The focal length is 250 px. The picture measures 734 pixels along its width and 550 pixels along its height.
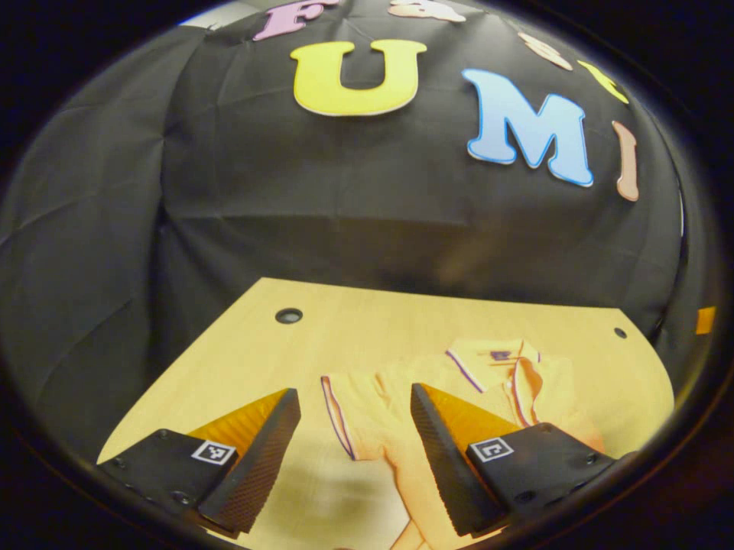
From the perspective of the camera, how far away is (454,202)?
522 millimetres

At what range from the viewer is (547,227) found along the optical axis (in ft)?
1.655

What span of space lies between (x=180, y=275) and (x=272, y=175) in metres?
0.531

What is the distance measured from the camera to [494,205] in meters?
0.511

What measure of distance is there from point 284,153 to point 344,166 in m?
0.157

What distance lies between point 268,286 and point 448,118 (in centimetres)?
65.6

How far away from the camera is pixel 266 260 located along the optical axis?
0.628 metres

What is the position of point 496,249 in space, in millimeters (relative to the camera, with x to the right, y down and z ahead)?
(326, -74, 552)

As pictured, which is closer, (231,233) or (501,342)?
(501,342)

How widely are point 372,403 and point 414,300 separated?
336 mm

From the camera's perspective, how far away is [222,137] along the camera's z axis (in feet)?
1.561

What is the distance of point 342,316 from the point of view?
19.50 inches

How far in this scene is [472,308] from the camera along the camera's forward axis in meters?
0.552

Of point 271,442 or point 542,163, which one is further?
point 542,163

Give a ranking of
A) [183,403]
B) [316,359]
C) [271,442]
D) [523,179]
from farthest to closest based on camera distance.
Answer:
[523,179]
[316,359]
[183,403]
[271,442]

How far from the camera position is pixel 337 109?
1.454 ft

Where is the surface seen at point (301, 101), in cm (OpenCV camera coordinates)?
(-14.9, -48.0, 43.2)
